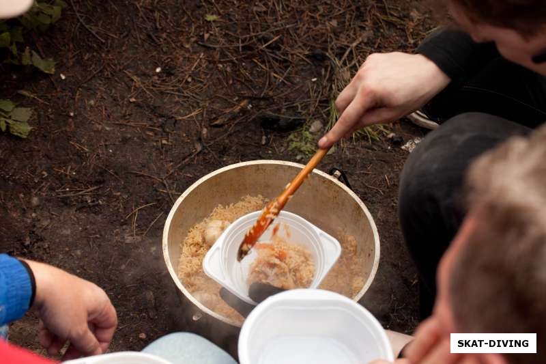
Does the large cooking pot measure wider than 27 inches across?
Answer:
no
Between the wooden spoon near x=278, y=205 and the large cooking pot near x=269, y=183, what's the distance?
Answer:
approx. 8 inches
The wooden spoon or the white plastic food container near x=286, y=230: which one is farther away from the camera?
Answer:
the white plastic food container
Can u tell how long the white plastic food container near x=286, y=230 is
Answer:
approx. 8 inches
